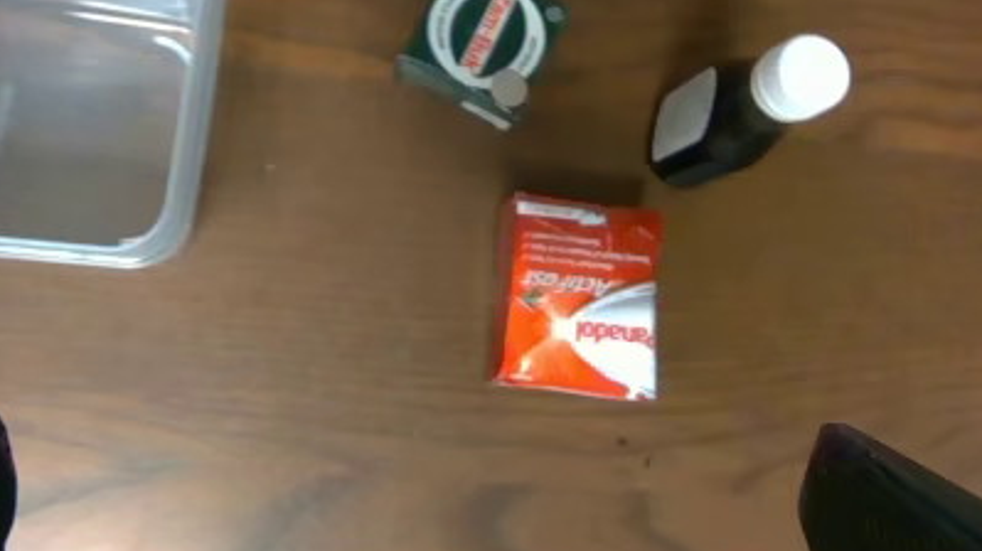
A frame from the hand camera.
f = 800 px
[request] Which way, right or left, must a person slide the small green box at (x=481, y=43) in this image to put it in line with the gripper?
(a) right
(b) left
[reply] b
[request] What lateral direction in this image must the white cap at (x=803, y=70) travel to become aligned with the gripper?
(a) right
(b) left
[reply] b
